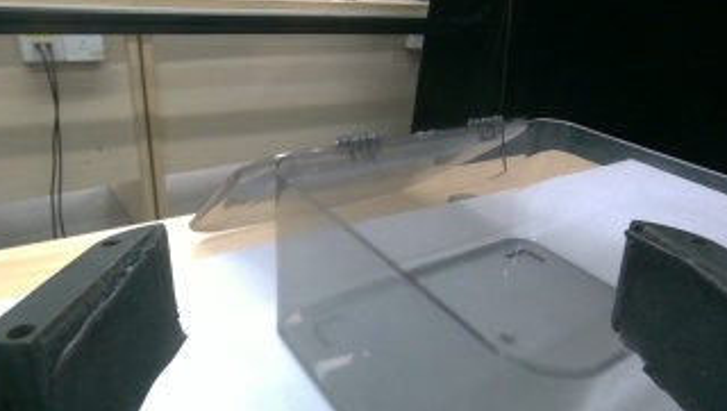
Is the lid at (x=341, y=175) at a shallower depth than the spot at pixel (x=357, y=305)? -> no
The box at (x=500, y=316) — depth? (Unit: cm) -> 30.4 centimetres
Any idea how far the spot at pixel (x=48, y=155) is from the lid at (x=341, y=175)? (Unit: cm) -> 122.0 centimetres
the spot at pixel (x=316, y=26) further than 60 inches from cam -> no
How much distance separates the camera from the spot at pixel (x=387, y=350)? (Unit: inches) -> 7.1 inches
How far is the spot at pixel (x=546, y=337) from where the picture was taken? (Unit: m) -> 0.291 metres
